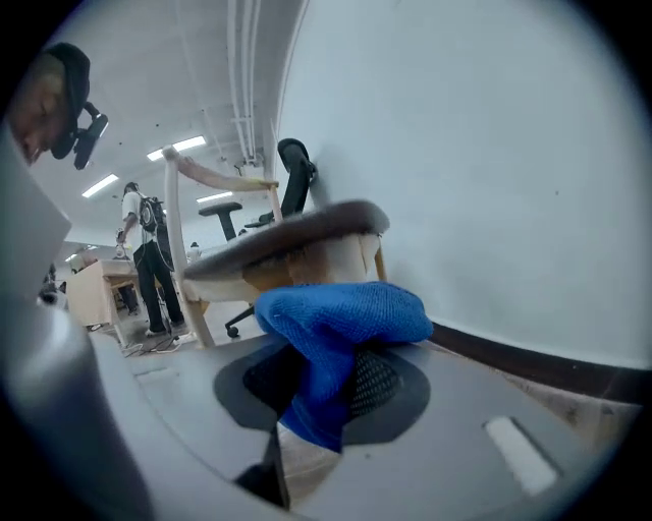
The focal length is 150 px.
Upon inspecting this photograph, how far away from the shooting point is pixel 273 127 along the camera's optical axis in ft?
6.968

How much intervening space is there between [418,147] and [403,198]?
0.164 metres

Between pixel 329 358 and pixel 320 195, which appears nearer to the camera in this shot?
pixel 329 358

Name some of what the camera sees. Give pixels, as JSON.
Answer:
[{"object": "white wall", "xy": [489, 154]}]

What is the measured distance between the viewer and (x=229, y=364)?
0.052 meters

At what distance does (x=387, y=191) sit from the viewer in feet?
1.665

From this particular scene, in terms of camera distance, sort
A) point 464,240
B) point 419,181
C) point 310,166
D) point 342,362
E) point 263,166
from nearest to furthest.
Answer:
1. point 342,362
2. point 464,240
3. point 419,181
4. point 310,166
5. point 263,166

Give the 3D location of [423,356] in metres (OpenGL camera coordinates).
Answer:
(0.049, -0.051, -0.062)

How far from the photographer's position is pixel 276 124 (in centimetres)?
191.2

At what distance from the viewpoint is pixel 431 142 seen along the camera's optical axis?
30.6cm

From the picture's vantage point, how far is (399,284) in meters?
0.556

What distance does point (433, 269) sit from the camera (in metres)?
0.408

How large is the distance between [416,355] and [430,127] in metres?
0.507

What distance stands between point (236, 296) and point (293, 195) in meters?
0.798

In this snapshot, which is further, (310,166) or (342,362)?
(310,166)

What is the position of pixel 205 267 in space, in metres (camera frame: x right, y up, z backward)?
(-0.163, -0.014, -0.179)

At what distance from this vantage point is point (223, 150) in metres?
3.067

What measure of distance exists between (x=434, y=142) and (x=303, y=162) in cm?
74.9
